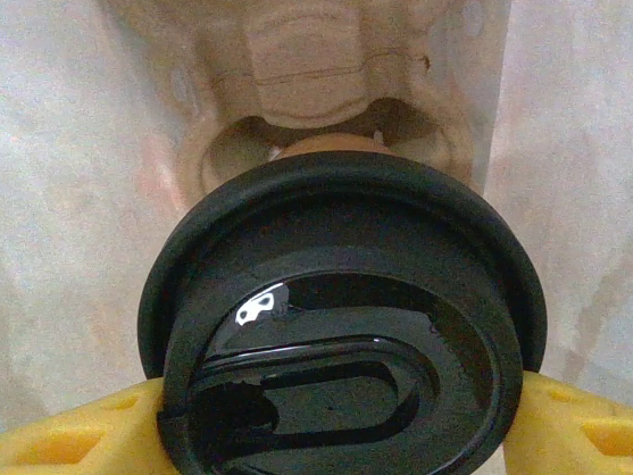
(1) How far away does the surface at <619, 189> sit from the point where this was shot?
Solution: 19.5 cm
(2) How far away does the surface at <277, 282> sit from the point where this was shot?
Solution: 7.4 cm
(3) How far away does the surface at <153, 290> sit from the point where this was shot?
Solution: 9.1 cm
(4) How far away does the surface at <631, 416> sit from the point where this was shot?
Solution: 7.0 cm
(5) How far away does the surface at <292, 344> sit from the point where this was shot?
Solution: 7.8 cm
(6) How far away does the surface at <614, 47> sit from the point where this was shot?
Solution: 16.3 cm
